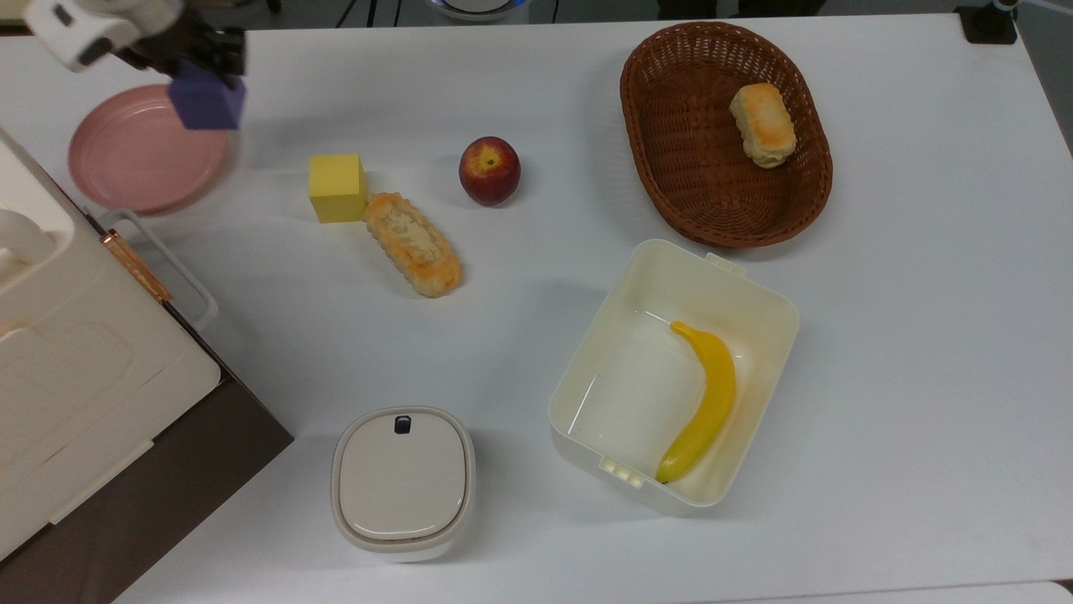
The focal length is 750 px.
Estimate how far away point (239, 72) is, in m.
0.79
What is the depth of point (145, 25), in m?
0.64
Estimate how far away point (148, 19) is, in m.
0.64
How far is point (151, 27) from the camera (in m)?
0.65
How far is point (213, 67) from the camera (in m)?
0.77
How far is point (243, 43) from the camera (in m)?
0.76
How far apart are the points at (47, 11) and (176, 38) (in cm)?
10.1
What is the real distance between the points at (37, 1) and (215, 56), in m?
0.17
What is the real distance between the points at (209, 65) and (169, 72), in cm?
6.6
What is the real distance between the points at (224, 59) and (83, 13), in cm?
18.1
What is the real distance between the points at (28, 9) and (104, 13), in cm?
7.3
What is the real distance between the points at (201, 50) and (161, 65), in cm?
5.8
